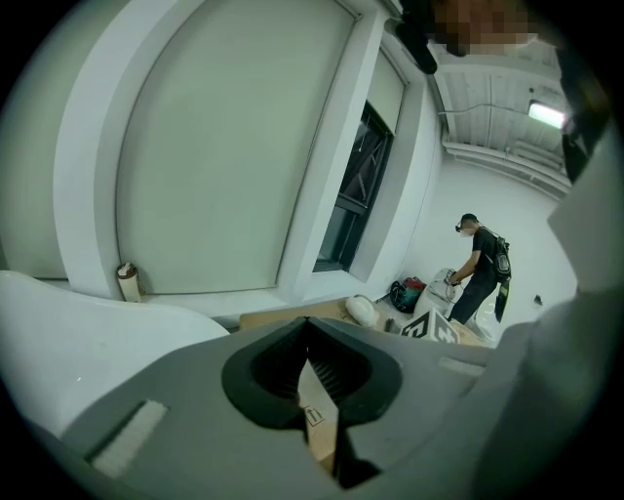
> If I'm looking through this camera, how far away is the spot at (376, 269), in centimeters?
139cm
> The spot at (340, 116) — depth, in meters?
0.55m
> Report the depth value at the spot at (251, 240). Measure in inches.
28in
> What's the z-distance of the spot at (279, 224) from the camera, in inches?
30in
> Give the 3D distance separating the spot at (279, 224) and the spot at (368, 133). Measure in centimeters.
122cm
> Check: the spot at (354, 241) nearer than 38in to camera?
No
